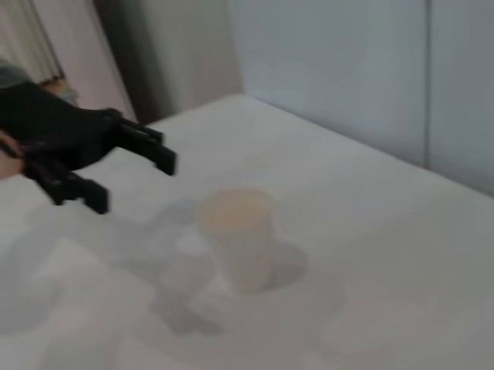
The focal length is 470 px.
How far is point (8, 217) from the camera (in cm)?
63.5
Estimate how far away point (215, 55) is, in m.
1.260
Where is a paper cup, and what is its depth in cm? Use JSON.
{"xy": [234, 217], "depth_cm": 45.5}
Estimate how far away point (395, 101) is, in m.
0.590
